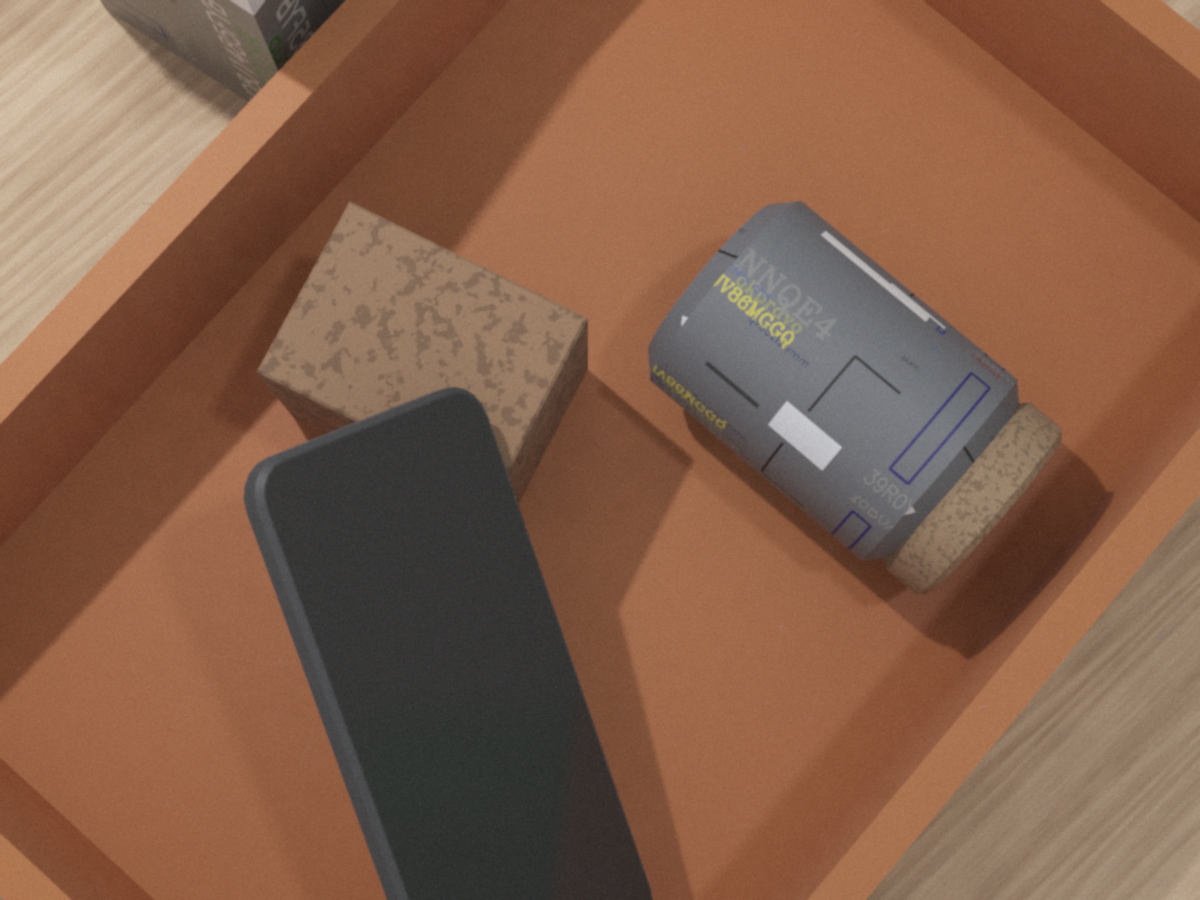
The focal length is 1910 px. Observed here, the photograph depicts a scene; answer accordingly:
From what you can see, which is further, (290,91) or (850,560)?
(850,560)

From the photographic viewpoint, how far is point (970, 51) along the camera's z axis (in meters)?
0.595

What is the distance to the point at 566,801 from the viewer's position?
1.629 ft

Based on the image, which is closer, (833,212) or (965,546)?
(965,546)

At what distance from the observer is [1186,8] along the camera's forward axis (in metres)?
0.601

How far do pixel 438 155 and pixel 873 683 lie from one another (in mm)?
208

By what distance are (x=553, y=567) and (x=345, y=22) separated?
16.8cm

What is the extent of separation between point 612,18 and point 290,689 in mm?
229

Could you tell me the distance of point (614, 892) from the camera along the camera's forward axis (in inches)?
19.81

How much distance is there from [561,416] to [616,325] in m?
0.034

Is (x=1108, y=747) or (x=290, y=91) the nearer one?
(x=290, y=91)

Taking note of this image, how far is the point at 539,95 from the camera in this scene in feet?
1.942

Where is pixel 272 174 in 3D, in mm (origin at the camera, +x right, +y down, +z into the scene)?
(-92, -77, 535)

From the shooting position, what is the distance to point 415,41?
554 mm

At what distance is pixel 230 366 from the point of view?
1.891ft

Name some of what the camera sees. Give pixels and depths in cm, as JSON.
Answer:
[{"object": "box", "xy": [425, 339], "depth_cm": 51.1}]

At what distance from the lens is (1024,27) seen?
0.565 metres

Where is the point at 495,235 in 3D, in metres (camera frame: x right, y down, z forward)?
(-0.032, -0.066, 0.584)
